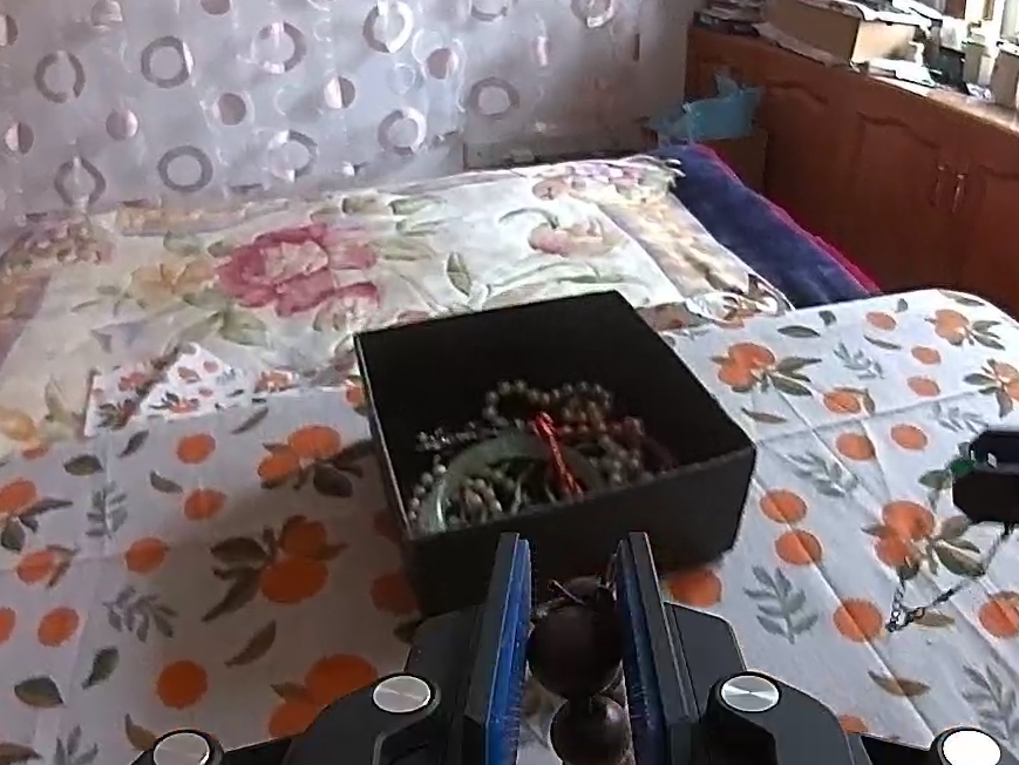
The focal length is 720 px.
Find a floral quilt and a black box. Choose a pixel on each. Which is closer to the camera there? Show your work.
Floral quilt: at (142, 581), depth ~ 25.4 cm
Black box: at (429, 374), depth ~ 32.7 cm
Compare the depths: 25.4 < 32.7
Closer to the camera: floral quilt
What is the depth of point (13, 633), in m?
0.221
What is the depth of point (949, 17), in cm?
160.1
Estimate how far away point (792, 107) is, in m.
1.831
